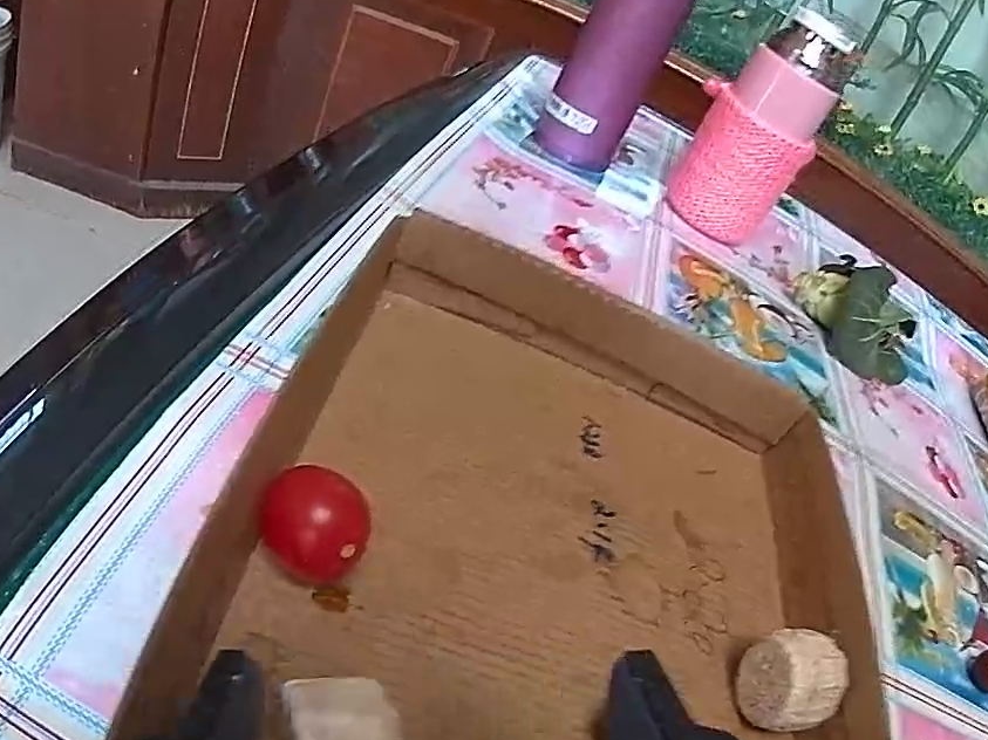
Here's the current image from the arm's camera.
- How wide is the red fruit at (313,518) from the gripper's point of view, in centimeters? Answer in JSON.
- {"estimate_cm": 3.0}
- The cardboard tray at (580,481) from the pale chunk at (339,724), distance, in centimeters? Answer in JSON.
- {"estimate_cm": 14.4}
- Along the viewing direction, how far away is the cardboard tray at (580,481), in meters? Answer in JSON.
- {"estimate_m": 0.262}
